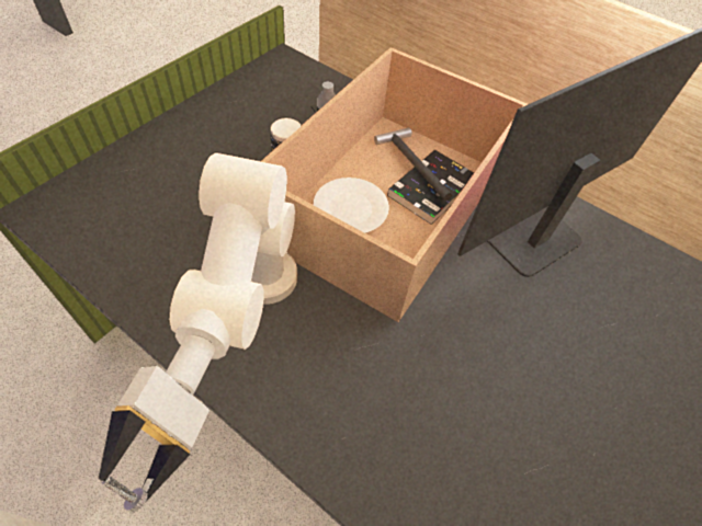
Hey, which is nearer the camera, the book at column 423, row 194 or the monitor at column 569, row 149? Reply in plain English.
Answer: Pretty sure it's the monitor.
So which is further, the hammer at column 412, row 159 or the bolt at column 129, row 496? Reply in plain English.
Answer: It's the hammer.
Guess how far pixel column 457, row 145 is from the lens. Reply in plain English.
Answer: I'd estimate 140 centimeters.
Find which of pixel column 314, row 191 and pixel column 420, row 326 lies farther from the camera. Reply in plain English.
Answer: Looks like pixel column 314, row 191.
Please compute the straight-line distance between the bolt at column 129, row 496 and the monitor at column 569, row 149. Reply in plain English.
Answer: Around 93 centimeters.
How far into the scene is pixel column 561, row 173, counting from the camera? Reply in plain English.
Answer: Its depth is about 101 centimeters.
